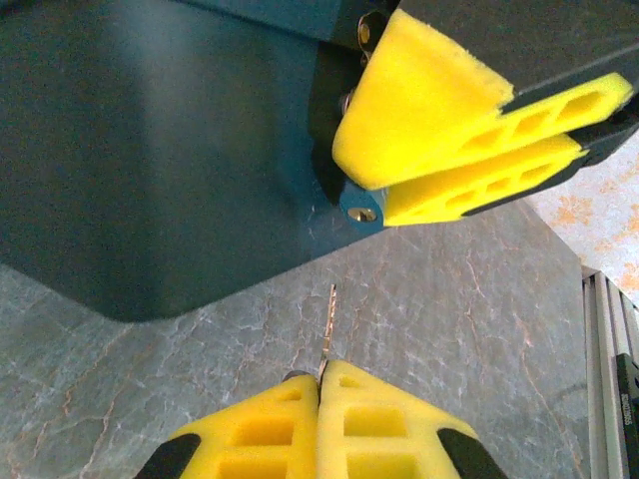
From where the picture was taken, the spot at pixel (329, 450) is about 6 centimetres away.
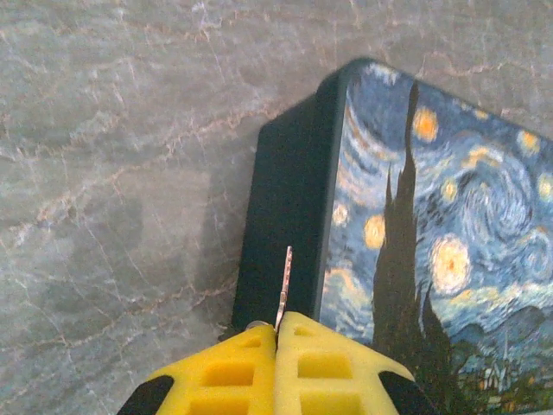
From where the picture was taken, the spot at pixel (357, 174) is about 11 centimetres away.
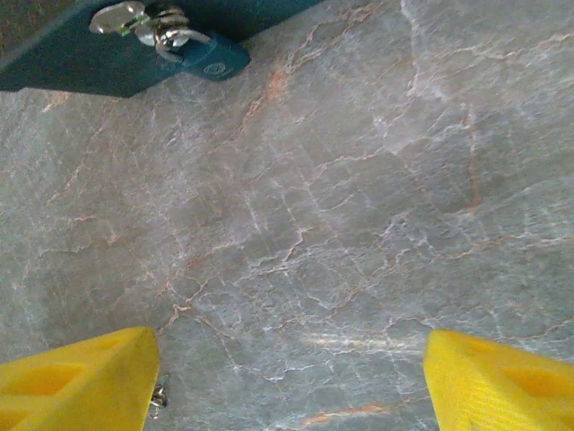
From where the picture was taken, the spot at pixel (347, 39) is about 15 centimetres away.
